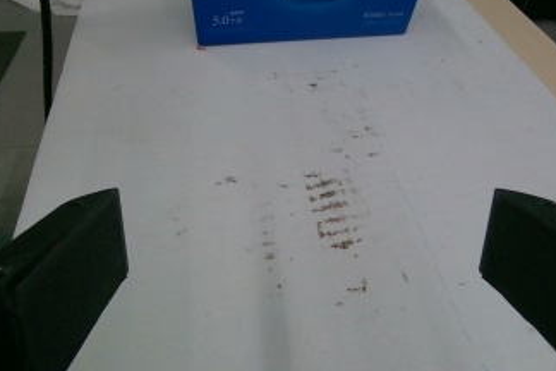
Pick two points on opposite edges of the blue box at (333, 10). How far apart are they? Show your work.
Real size ≈ 24.0 cm
Edges: (194, 10), (412, 10)
Apparent size = 412 - 194 = 218 px
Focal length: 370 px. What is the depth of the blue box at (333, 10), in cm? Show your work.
Depth = focal length × real size / apparent size = 370 × 24.0 / 218 = 40.7 cm
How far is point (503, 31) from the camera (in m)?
0.459
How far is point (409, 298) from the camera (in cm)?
25.1
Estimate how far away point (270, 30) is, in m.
0.413
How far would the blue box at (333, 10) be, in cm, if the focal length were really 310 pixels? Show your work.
Depth = focal length × real size / apparent size = 310 × 24.0 / 218 = 34.1 cm
